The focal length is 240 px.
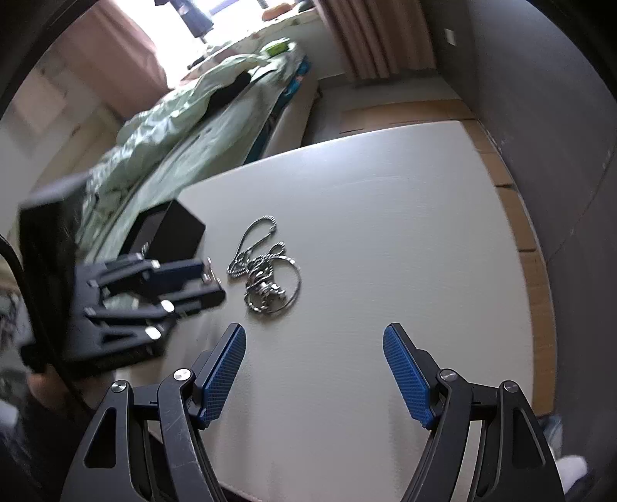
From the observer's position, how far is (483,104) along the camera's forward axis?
59.5cm

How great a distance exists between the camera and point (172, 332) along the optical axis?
21.3cm

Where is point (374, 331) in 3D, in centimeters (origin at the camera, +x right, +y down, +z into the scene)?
(3.9, 4.0, 13.9)

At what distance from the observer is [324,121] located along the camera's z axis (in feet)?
3.64

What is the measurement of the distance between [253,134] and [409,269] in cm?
61.2

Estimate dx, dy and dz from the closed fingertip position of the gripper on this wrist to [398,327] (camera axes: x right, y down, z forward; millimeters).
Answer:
(40, -8, -25)

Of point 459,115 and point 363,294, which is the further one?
point 459,115

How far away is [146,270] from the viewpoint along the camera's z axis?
16.4 cm

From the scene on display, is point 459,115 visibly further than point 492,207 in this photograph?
Yes

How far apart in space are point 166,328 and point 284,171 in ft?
0.68

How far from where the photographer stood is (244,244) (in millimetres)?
227

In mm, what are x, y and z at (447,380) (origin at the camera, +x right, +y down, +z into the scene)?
(48, 40, 67)

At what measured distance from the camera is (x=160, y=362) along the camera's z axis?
201 mm

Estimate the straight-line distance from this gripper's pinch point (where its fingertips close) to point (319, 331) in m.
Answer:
0.03

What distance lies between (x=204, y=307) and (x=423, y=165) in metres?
0.21

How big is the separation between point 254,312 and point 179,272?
0.08m

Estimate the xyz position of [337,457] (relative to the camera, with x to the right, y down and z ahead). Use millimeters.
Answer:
(15, 113, 108)

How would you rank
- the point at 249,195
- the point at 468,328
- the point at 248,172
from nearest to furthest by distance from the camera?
the point at 468,328 → the point at 249,195 → the point at 248,172

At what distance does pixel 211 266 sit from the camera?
0.23 meters

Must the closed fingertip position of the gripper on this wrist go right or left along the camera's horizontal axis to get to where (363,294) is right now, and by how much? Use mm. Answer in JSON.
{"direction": "right", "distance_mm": 33}

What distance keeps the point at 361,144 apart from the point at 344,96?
1.35 meters

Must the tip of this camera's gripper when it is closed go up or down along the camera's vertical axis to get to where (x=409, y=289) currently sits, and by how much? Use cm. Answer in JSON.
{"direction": "up", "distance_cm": 2.2}

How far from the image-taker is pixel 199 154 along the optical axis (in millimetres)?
453

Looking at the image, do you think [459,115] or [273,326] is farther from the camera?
[459,115]

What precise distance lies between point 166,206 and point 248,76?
696 millimetres

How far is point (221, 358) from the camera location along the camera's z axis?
8.6cm

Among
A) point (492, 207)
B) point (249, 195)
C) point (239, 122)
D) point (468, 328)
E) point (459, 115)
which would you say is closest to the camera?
point (468, 328)
